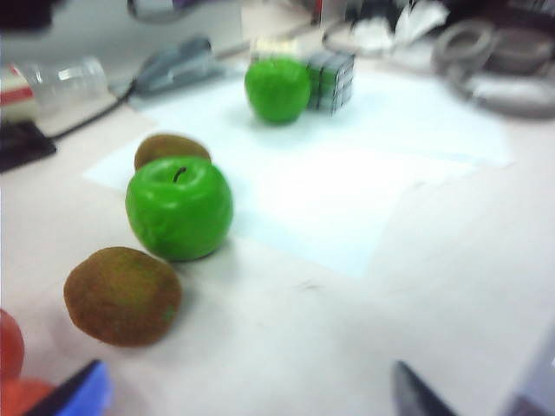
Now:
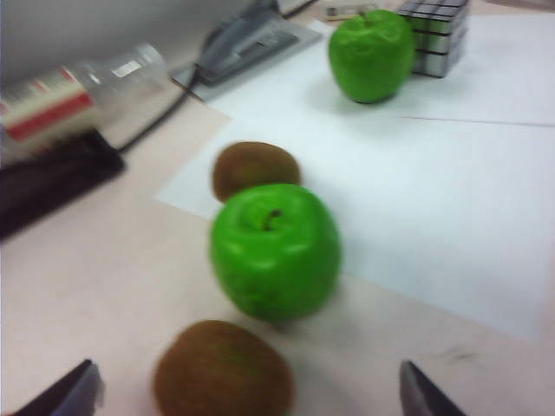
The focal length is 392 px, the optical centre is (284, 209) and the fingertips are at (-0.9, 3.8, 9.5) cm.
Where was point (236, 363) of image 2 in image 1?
[139, 267]
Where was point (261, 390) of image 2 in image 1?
[157, 285]
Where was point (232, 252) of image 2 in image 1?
[146, 195]
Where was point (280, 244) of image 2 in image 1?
[184, 192]
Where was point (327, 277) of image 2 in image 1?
[220, 223]
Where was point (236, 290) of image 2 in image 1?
[144, 225]
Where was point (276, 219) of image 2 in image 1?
[183, 174]
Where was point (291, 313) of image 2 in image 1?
[189, 253]
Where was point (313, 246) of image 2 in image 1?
[210, 195]
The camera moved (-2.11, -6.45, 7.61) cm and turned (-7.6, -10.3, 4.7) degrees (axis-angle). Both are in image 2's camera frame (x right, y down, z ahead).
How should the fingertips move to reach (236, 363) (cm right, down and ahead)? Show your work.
Match in image 1: (139, 267)
Lens distortion: small
Without the rotation = (139, 267) rotated by (7.6, 10.3, -4.7) degrees = (219, 221)
Shift in y = 221 - 363 = -142 px
Pixels from centre = 221 - 209 = 12 px
Depth = (focal length * move down - pixels from centre * move ahead) / shift = (392 * (-6.45) - 12 * 7.61) / (-142) = (-2528.4 - 91.32) / (-142) = -2619.72 / (-142) = 18.4 cm
Right of the camera = (x - centre x) * depth / focal length = (236 - 284) * 18.4 / 392 = -2.3 cm
Down from the camera = (y - centre y) * depth / focal length = (363 - 209) * 18.4 / 392 = 7.2 cm
From the fingertips = (right, down, depth) - fingertips = (-2.3, 7.2, 18.4) - (-0.9, 3.8, 9.5) = (-1.4, 3.4, 8.9) cm
Between the fingers? no
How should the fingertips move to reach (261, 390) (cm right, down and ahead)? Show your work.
Match in image 1: (157, 285)
Lens distortion: small
Without the rotation = (157, 285) rotated by (7.6, 10.3, -4.7) degrees = (237, 237)
Shift in y = 237 - 390 = -153 px
Pixels from centre = 237 - 209 = 28 px
Depth = (focal length * move down - pixels from centre * move ahead) / shift = (392 * (-6.45) - 28 * 7.61) / (-153) = (-2528.4 - 213.08) / (-153) = -2741.48 / (-153) = 17.9 cm
Right of the camera = (x - centre x) * depth / focal length = (261 - 284) * 17.9 / 392 = -1.1 cm
Down from the camera = (y - centre y) * depth / focal length = (390 - 209) * 17.9 / 392 = 8.3 cm
From the fingertips = (right, down, depth) - fingertips = (-1.1, 8.3, 17.9) - (-0.9, 3.8, 9.5) = (-0.2, 4.5, 8.4) cm
Between the fingers? no
